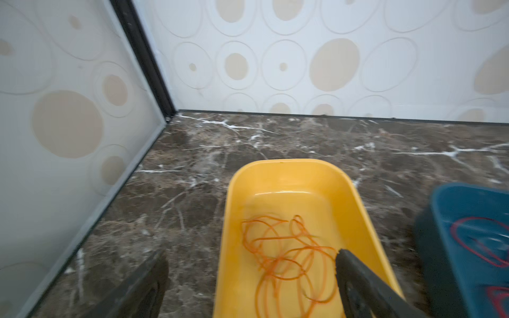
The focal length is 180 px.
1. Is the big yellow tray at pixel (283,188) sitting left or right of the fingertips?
right
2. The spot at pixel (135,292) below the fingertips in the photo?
yes
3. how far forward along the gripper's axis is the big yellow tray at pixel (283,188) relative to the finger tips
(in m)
0.179 m
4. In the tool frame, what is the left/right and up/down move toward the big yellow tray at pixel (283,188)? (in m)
0.054 m right / 0.083 m down
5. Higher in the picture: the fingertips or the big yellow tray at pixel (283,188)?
the big yellow tray at pixel (283,188)
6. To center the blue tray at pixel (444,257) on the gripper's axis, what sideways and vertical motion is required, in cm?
19.3 cm right / 7.4 cm down
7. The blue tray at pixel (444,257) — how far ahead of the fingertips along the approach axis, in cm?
5.3 cm
